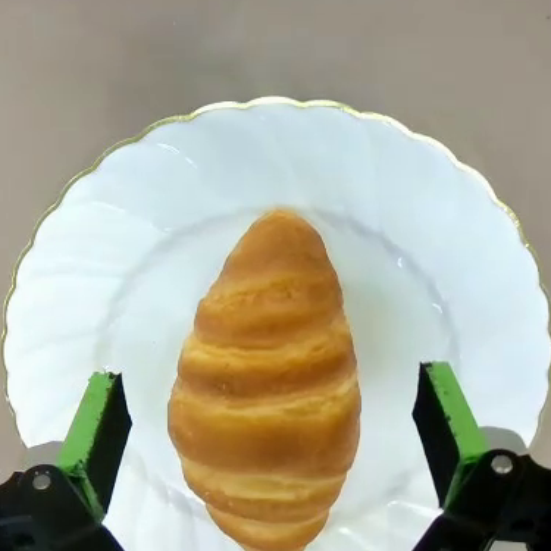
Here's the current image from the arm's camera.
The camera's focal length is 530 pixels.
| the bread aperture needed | 6.5 centimeters |
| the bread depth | 16.4 centimeters |
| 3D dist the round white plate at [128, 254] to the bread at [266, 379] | 7.0 centimeters |
